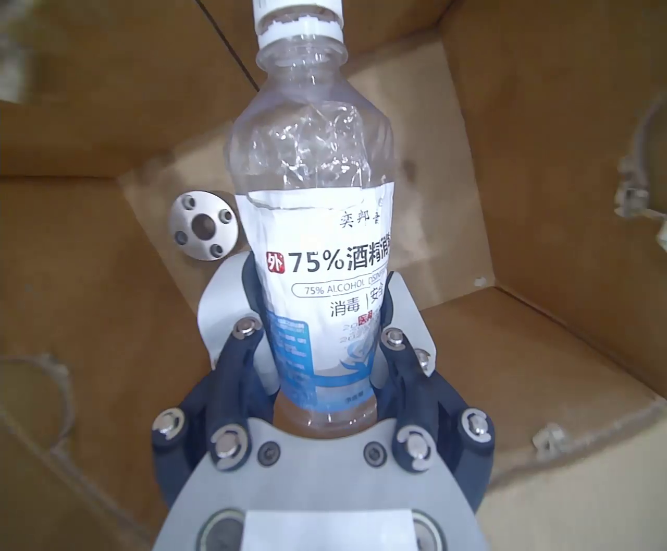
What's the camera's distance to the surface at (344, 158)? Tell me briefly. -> Estimated at 0.073 metres.
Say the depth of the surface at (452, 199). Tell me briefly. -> I'd say 0.229 metres.
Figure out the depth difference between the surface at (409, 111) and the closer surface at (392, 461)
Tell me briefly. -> Just about 0.148 metres.
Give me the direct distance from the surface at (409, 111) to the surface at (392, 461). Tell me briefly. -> Just about 0.242 metres.
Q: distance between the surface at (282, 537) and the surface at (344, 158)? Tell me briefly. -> 0.092 metres
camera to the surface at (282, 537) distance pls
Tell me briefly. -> Maybe 0.047 metres.
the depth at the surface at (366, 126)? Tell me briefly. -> Looks like 0.074 metres.
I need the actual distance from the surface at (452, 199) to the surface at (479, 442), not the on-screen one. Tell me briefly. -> It comes to 0.216 metres.
